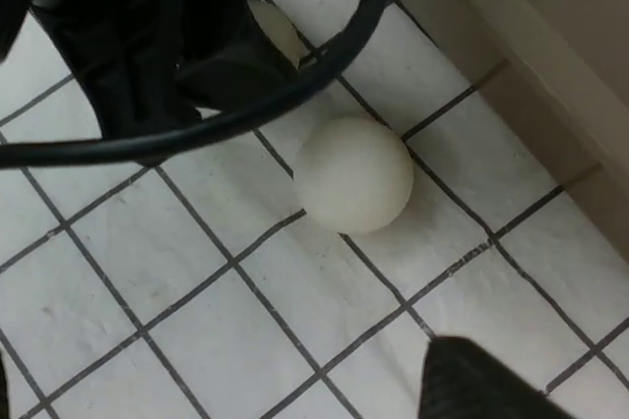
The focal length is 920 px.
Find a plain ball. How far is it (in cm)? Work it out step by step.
Position in the image: (353, 175)
Endpoints: (301, 150), (406, 202)
Apparent size = sqrt((406 - 301)^2 + (202 - 150)^2) = 117 px
Physical size: about 4.0 cm
Distance = focal length * physical size / apparent size = 920 * 4.0 / 117 = 31.5 cm
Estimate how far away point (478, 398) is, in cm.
9.7
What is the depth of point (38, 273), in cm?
32.4
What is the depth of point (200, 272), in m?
0.322
